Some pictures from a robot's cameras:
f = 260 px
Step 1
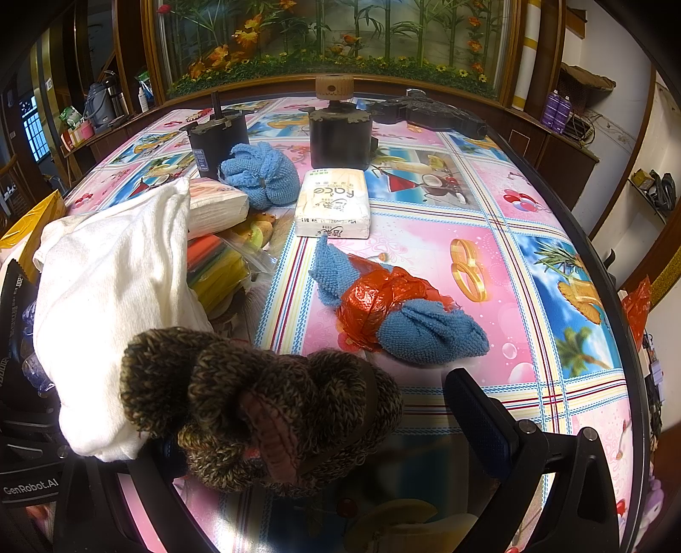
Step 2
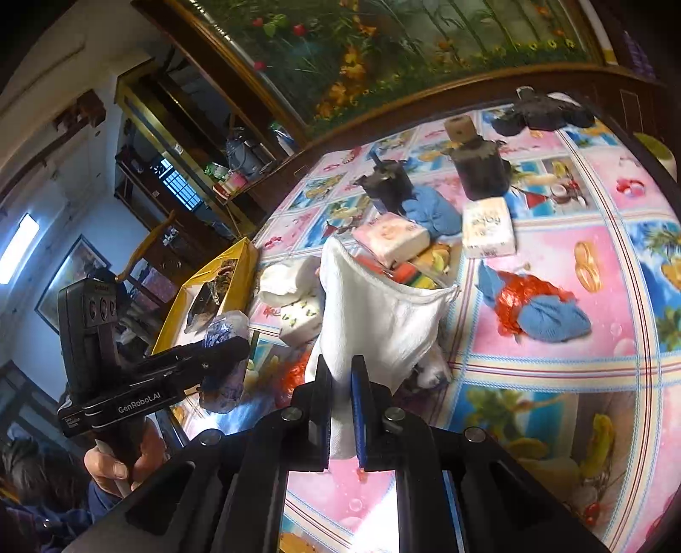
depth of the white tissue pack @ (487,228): 0.201 m
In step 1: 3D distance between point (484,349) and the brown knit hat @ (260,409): 0.095 m
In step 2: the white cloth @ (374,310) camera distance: 0.129 m
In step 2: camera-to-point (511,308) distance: 0.139 m
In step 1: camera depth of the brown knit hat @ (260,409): 0.051 m
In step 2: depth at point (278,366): 0.276 m
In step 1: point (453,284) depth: 0.149 m
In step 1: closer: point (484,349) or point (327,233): point (484,349)
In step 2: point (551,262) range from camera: 0.159 m
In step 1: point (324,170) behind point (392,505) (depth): 0.110 m
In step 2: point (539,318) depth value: 0.125 m
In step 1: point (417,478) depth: 0.087 m
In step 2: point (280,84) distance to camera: 1.216 m
